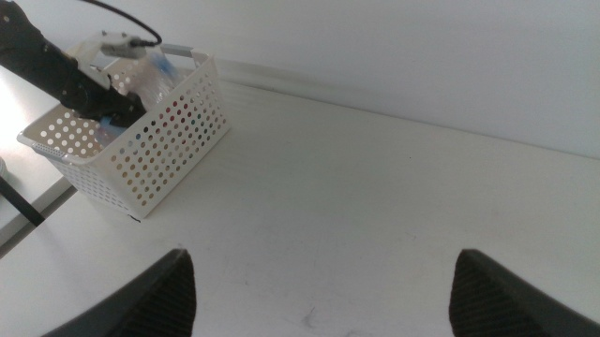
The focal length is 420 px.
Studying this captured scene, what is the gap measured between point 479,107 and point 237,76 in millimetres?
466

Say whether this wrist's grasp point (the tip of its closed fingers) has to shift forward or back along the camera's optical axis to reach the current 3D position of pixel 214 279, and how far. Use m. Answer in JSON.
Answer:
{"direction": "forward", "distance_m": 0.424}

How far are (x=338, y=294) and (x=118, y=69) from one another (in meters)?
0.537

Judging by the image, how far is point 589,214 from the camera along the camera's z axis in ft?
1.683

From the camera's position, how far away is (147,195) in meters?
0.631

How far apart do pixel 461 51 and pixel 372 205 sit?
0.776ft

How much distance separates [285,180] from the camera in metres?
0.650

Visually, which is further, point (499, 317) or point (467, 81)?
point (467, 81)

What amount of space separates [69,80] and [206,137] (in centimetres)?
23.6

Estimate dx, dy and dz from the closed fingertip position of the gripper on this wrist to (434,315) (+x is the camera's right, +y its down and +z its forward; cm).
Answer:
(14.4, 12.5, 34.0)

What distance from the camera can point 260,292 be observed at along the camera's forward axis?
517 millimetres

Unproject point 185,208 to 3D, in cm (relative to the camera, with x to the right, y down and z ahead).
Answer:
(-16.5, 5.7, 64.5)

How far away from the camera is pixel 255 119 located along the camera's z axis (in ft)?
2.557

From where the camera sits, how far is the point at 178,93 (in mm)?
628

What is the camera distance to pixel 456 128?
660 mm

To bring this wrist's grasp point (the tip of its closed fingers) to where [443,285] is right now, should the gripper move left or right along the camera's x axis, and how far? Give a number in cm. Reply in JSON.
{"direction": "right", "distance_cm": 16.3}

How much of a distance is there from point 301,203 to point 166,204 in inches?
8.42

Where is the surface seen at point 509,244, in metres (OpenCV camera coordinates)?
(0.255, 0.088, 0.504)

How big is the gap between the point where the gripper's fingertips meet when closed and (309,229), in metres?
0.456

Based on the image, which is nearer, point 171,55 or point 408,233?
point 408,233

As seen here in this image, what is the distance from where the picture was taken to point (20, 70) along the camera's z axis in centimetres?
48.8

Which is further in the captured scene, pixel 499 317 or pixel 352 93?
pixel 352 93

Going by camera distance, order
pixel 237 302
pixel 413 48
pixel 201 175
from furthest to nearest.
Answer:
pixel 201 175 → pixel 413 48 → pixel 237 302

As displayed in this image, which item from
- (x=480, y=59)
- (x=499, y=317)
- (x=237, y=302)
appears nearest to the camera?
(x=499, y=317)

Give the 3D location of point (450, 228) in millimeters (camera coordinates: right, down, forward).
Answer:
(197, 73, 534)

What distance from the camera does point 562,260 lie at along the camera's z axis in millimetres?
478

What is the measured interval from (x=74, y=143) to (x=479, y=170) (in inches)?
24.53
